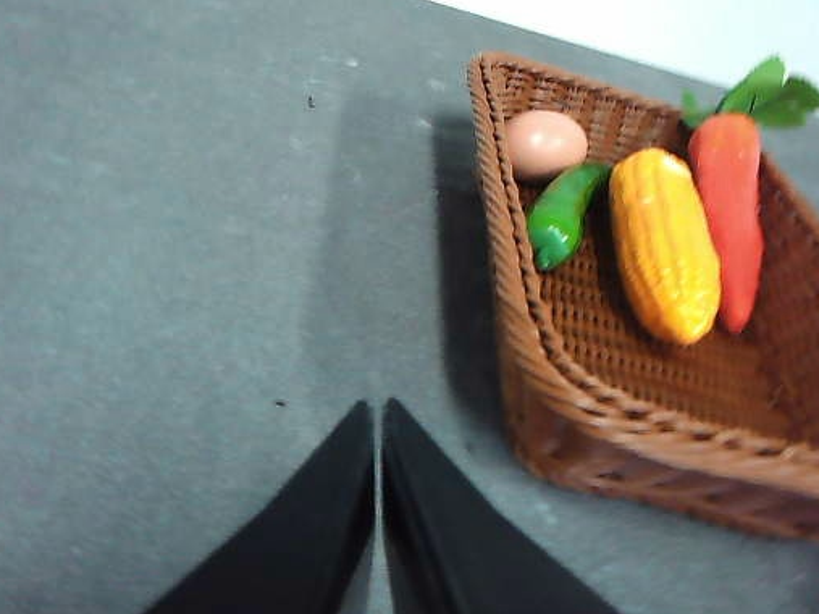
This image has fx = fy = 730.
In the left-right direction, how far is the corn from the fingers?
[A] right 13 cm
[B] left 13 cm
[A] right 13 cm

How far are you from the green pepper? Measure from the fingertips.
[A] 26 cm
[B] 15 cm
[A] 26 cm

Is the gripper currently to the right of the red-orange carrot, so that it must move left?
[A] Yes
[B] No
[B] No

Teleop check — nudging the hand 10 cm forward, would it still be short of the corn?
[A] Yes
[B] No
[A] Yes

